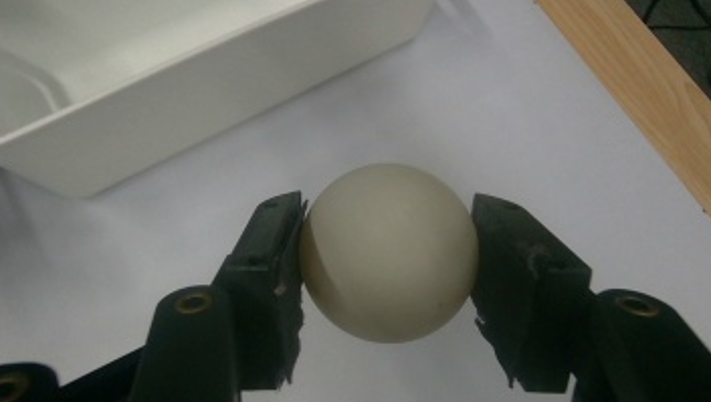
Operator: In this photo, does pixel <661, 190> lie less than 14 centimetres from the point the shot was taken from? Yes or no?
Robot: No
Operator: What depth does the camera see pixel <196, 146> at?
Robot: The depth is 27.9 centimetres.
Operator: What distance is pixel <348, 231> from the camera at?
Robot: About 8.9 centimetres from the camera.
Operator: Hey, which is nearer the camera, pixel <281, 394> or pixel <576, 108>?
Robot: That would be pixel <281, 394>.
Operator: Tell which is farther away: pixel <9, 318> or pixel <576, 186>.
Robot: That's pixel <576, 186>.
